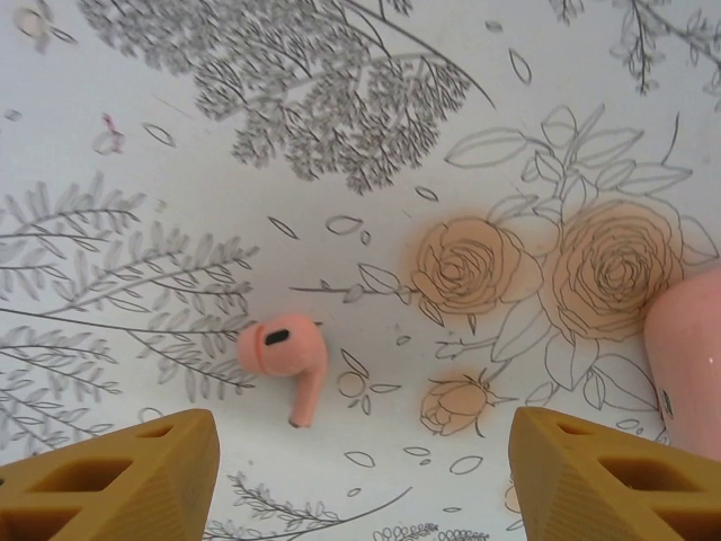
### Could you estimate the x, y, z coordinates of the earbud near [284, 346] relative to the camera? I'd like them in m, and the axes are x right, y down, z forward.
-0.019, 0.019, 0.109

